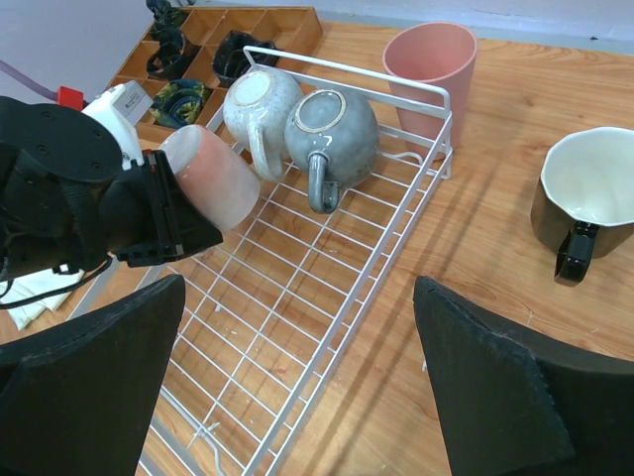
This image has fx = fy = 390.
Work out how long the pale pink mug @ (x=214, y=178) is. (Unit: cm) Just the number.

11.5

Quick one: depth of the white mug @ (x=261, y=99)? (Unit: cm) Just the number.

41.1

